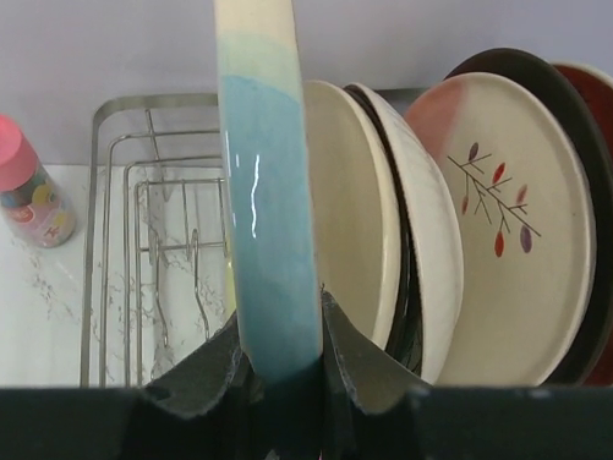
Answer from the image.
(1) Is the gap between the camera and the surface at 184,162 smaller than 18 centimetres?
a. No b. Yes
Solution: a
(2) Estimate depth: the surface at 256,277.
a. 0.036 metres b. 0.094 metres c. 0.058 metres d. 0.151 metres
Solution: b
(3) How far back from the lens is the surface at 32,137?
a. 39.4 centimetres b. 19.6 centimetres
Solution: a
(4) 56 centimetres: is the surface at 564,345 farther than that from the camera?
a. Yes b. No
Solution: b
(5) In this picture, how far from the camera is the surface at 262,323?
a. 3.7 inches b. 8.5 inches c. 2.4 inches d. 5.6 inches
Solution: a
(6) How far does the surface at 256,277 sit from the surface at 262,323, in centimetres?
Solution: 0.9 centimetres
